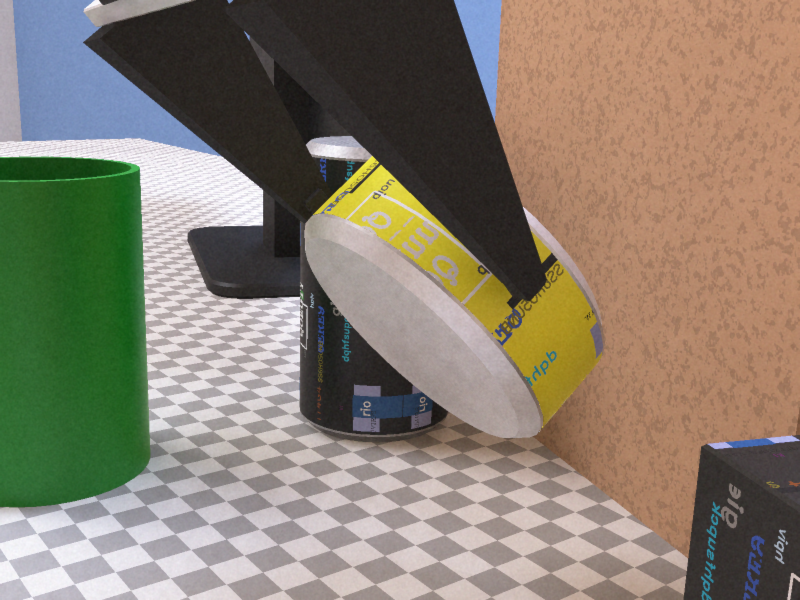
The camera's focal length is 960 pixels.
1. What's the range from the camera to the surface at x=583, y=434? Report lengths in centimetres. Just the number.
37.2
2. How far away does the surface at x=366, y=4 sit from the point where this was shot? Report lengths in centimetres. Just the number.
17.0
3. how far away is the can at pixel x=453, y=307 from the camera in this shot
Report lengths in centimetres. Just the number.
22.2
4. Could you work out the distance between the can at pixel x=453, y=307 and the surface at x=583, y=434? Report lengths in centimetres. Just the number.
16.9
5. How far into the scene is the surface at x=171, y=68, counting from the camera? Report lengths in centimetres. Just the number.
26.0
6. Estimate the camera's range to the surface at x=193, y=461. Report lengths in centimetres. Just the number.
37.6
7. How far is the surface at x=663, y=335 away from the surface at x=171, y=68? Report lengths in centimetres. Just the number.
17.8
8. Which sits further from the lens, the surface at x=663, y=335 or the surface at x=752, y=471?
surface at x=663, y=335
